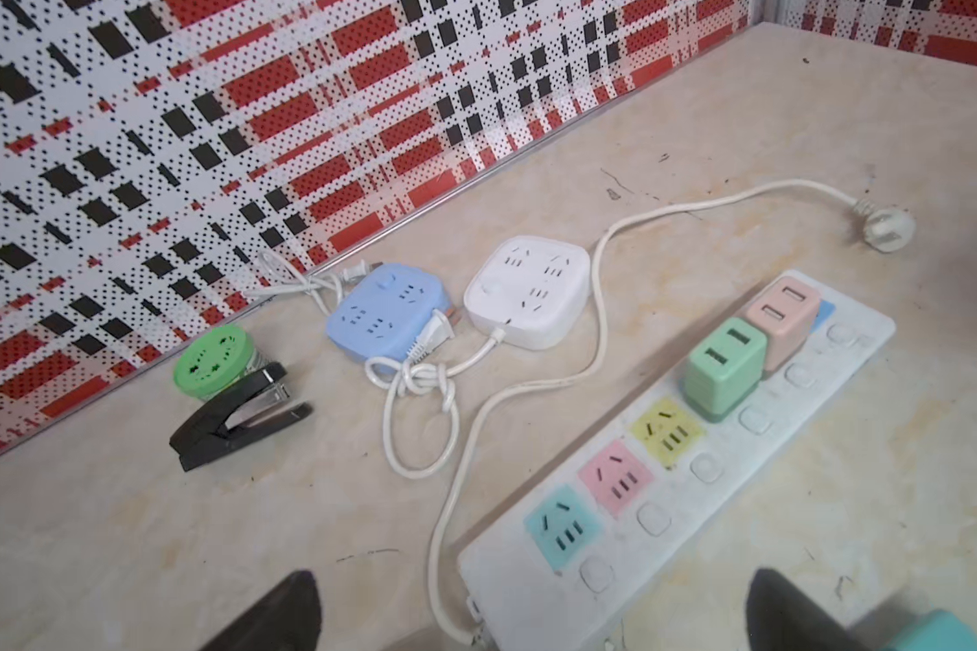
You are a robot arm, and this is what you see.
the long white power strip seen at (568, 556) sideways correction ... Right 2.2 cm
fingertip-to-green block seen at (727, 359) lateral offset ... Right 10.9 cm
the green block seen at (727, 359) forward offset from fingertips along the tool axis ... 14.8 cm
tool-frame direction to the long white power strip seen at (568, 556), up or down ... Down
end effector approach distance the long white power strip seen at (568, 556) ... 10.7 cm
